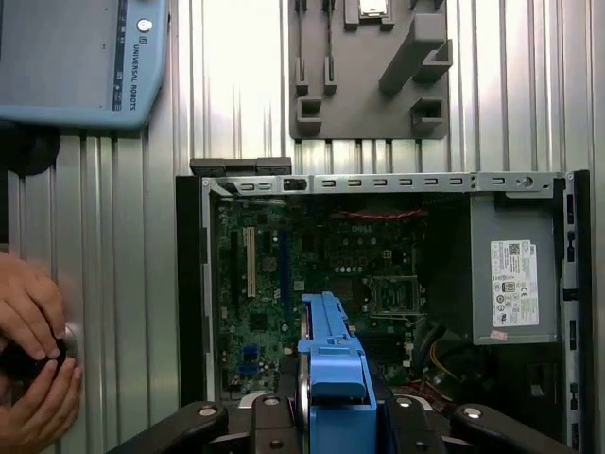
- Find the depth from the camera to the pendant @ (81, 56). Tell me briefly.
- The camera is separated from the pendant @ (81, 56) by 45.2 cm.
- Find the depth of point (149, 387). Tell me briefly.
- The camera is separated from point (149, 387) by 48.3 cm.
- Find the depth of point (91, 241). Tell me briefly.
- The camera is separated from point (91, 241) by 47.8 cm.
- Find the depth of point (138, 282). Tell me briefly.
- The camera is separated from point (138, 282) by 48.1 cm.
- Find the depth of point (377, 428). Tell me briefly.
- The camera is separated from point (377, 428) by 11.2 cm.
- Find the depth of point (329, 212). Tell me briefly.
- The camera is separated from point (329, 212) by 47.0 cm.
